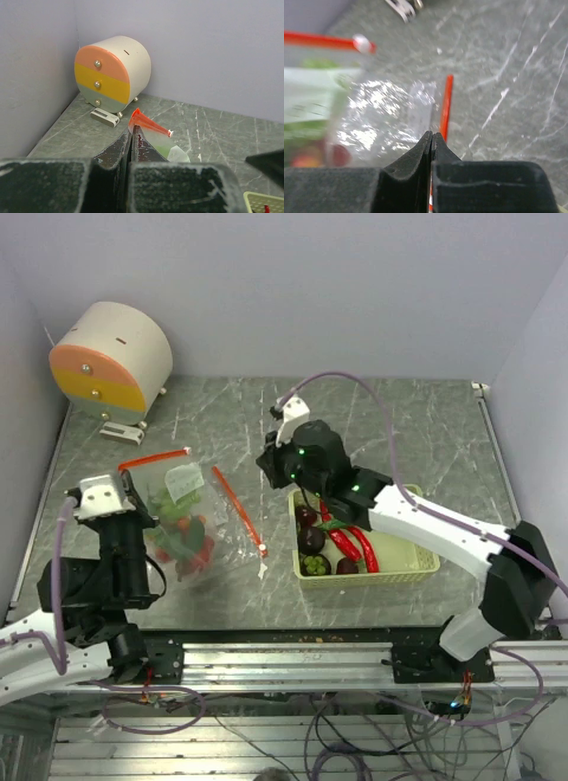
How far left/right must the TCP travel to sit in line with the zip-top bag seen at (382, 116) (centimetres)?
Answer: Left 12cm.
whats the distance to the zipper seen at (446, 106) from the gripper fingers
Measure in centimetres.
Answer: 24cm.
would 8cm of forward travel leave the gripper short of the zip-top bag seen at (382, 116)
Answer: Yes.
